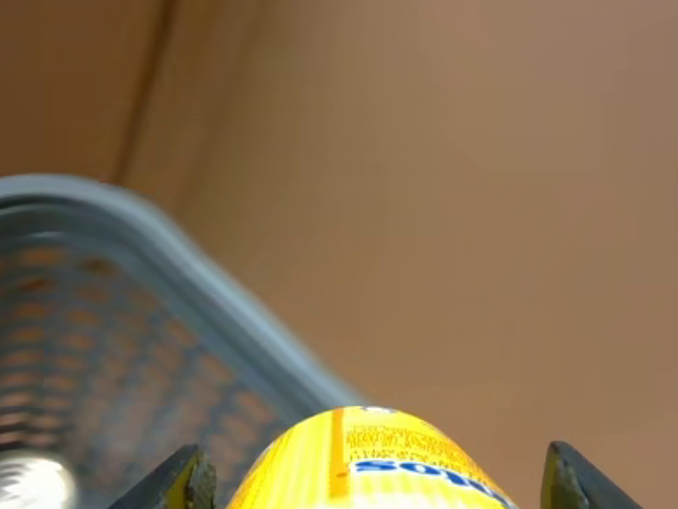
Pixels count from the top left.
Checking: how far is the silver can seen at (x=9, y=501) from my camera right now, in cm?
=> 43.5 cm
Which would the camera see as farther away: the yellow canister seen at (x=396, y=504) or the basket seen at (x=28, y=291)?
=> The basket
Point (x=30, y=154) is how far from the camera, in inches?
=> 28.0 in
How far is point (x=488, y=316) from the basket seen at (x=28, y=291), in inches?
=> 16.2 in
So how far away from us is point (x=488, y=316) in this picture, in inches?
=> 22.8 in
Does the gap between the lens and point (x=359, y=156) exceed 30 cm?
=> Yes
